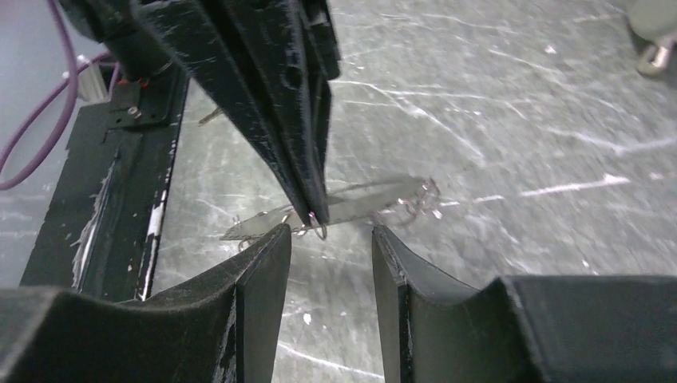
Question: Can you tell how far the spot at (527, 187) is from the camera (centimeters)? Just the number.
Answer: 31.5

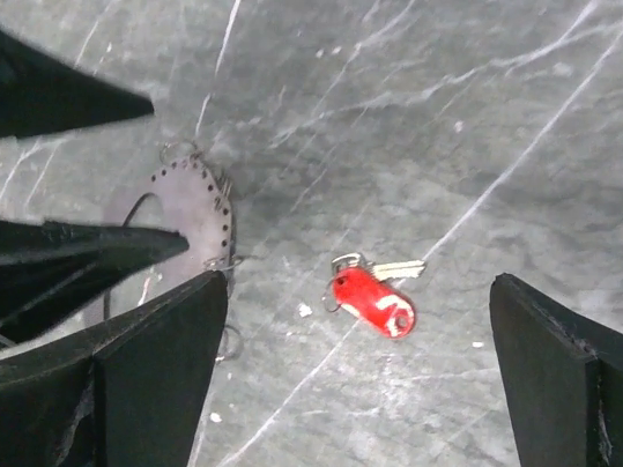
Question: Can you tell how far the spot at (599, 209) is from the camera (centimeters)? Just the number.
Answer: 21.0

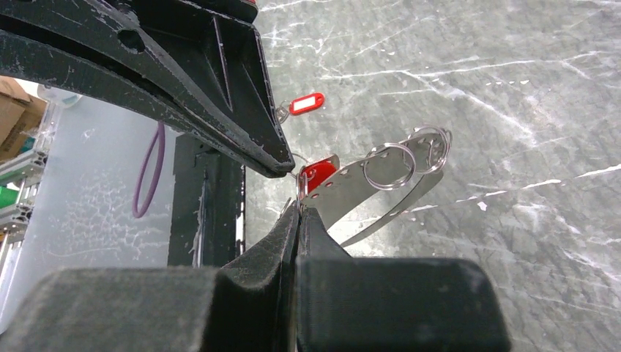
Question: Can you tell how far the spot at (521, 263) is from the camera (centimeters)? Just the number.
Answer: 25.3

